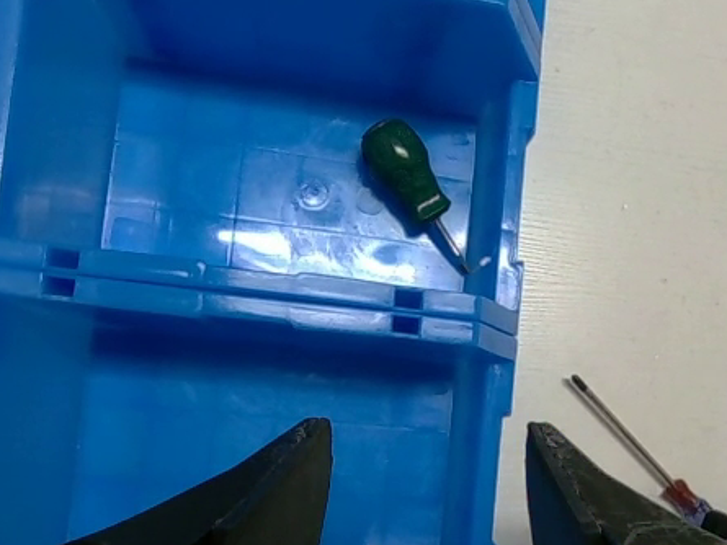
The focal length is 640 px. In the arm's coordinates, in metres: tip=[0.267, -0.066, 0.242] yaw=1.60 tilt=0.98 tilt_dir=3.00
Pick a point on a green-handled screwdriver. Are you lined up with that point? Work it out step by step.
Green-handled screwdriver: pixel (392, 149)
Going straight down, the gripper lands at: (348, 421)
Error right in the picture ≈ 0.020 m
Error up in the picture ≈ 0.150 m
Picture right, in the arm's axes = (cos(yaw), sin(yaw)) = (cos(1.60), sin(1.60)) = (-0.029, 1.000)
Picture up, in the arm's axes = (-sin(yaw), cos(yaw)) = (-1.000, -0.029)
Move = error right × picture right + error up × picture up = 0.020 × (-0.029, 1.000) + 0.150 × (-1.000, -0.029) = (-0.151, 0.016) m
Target = tip + move = (0.267, -0.066) + (-0.151, 0.016) = (0.116, -0.050) m
Distance to move = √((-0.151)² + 0.016²) = 0.152 m
Lined up (within 0.02 m)? 0.152 ≥ 0.02, so no
